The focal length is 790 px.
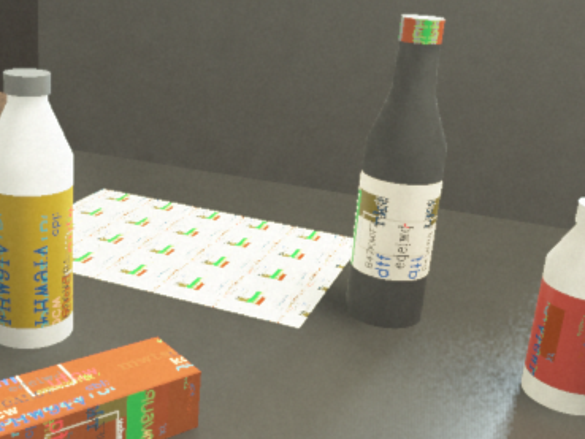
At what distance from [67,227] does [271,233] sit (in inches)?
11.56

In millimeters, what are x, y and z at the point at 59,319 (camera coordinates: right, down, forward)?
(-162, 70, 536)

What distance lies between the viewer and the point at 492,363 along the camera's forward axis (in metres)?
0.579

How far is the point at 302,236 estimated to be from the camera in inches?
30.85

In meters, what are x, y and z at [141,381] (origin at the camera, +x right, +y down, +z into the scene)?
(-0.084, 0.090, 0.435)

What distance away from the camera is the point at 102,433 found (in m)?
0.418

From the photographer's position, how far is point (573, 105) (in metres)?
1.132

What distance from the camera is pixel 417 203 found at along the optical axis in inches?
22.93

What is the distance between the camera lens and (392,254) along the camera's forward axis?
59.4 centimetres

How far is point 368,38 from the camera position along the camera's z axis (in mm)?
1174

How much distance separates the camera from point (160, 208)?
825mm

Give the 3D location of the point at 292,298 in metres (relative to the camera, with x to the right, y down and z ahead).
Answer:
(0.000, 0.065, 0.646)

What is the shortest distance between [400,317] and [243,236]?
0.691 ft

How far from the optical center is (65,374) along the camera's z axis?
1.419ft

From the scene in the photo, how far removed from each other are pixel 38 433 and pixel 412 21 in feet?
1.196
